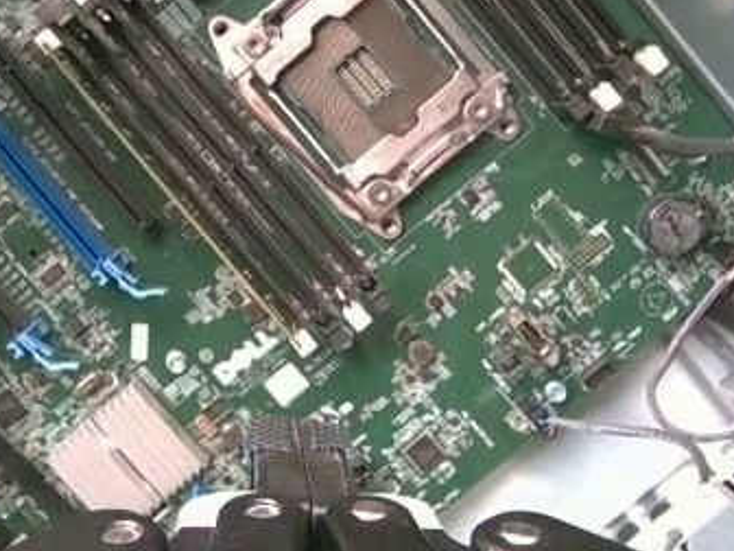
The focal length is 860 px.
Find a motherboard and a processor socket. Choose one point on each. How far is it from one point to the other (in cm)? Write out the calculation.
Motherboard: at (215, 138), depth ≈ 31.2 cm
Processor socket: at (354, 66), depth ≈ 31.2 cm
Offset across the image ≈ 5.7 cm
Depth offset = 31.2 - 31.2 = 0.0 cm
Straight-line distance = √(offset across the image² + depth offset²) = √(5.7² + 0.0²) = 5.7 cm
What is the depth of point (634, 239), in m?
0.316
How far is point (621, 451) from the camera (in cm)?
33.4
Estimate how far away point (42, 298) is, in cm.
32.3
